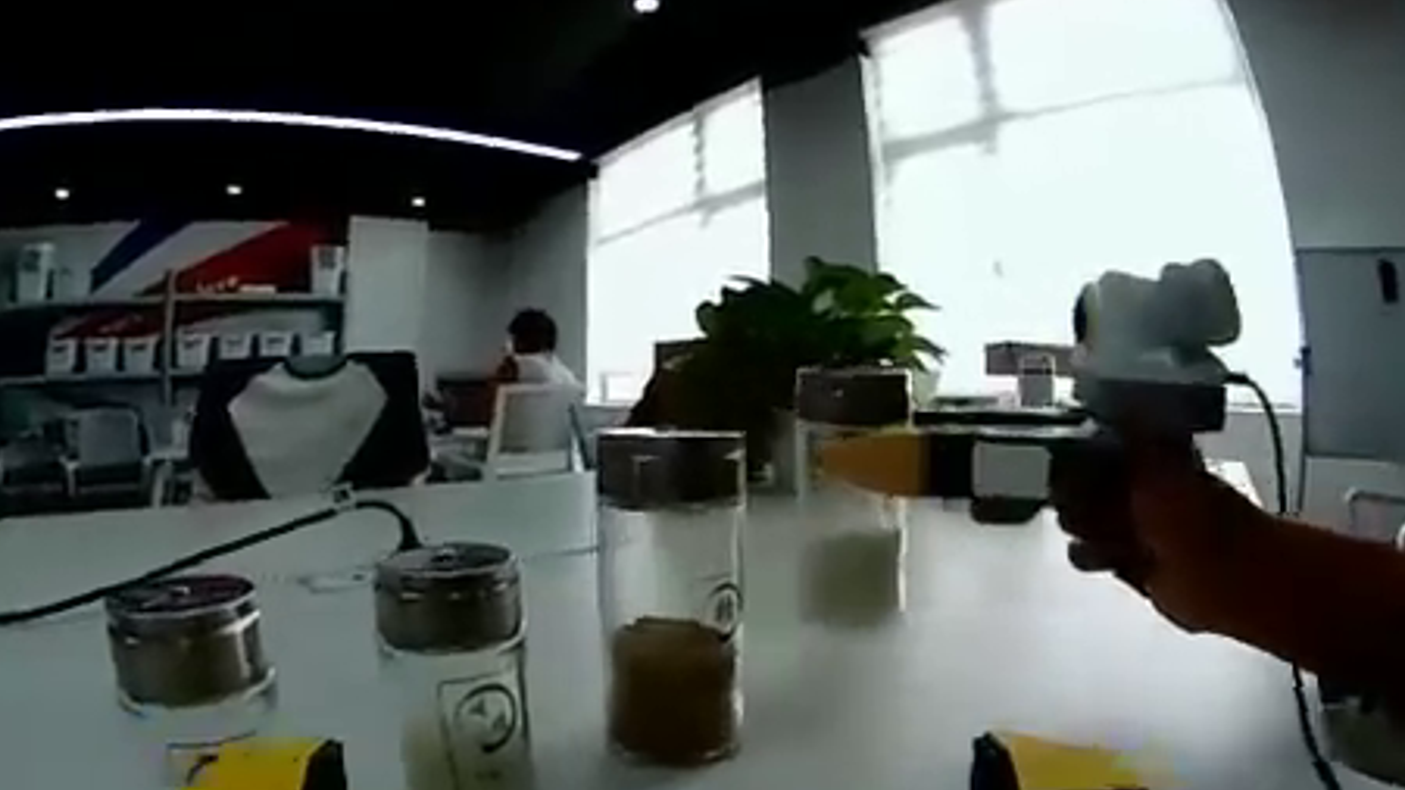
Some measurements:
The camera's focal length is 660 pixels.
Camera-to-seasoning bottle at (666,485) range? 21.6cm.
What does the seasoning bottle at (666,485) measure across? 5.0cm.
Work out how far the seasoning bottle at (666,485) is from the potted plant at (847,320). 76.4cm.
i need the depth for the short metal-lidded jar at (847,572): 28.6cm.
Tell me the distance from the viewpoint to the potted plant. 90.2cm.
